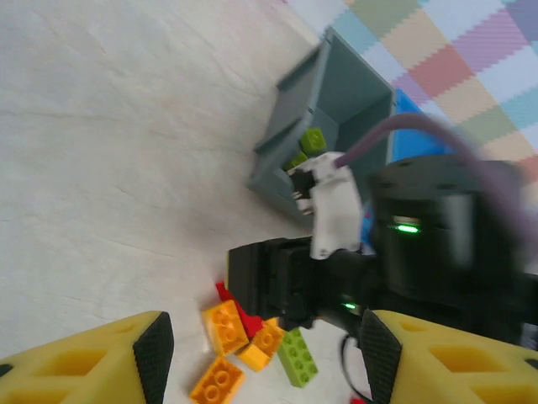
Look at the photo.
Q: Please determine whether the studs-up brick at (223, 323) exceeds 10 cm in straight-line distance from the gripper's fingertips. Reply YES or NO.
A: YES
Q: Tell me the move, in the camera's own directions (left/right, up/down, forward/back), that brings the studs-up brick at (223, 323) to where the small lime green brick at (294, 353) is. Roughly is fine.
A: right 8 cm, down 5 cm and forward 4 cm
